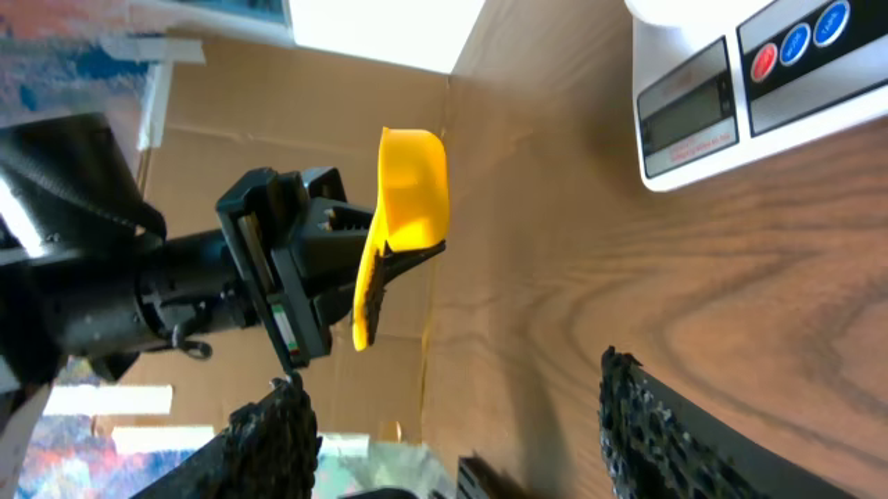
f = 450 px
(1) how much to nudge the hand left or right for the scale at (754,85)
Use m.
Solution: right: 0.142
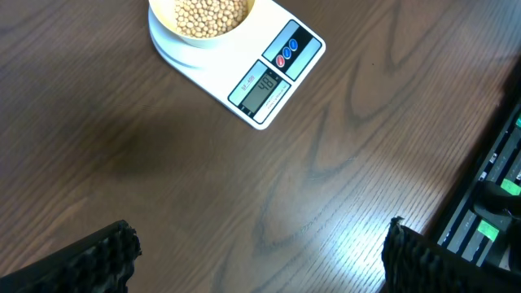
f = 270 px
(2) how much to nudge the hand left or right for the scale at (250,72)
Use m.
Solution: left: 0.017
